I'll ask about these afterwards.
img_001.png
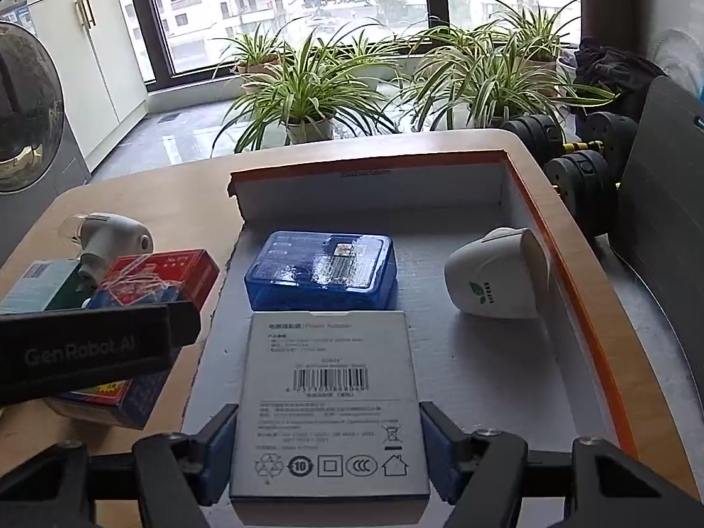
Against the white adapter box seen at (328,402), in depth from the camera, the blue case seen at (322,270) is farther.
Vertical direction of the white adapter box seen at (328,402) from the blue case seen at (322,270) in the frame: down
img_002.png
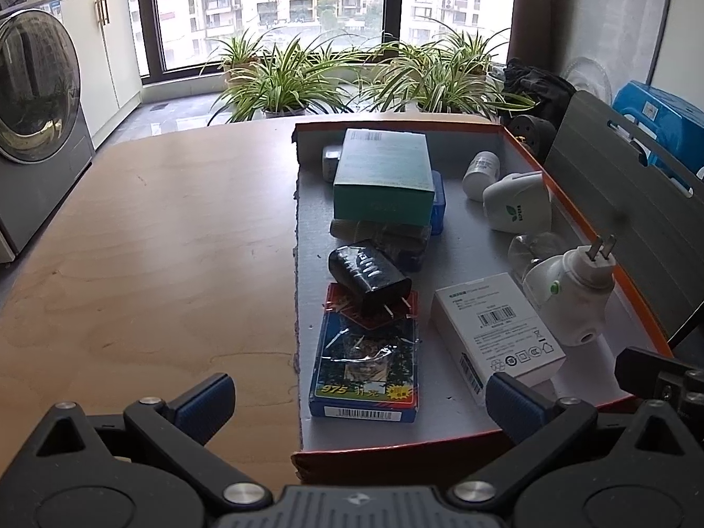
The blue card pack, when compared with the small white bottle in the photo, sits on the left.
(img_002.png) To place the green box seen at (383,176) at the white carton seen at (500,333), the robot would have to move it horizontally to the right in the image.
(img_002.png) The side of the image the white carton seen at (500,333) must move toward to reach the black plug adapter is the left.
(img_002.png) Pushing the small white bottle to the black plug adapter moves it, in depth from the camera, closer
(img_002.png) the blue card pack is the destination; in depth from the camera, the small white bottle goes closer
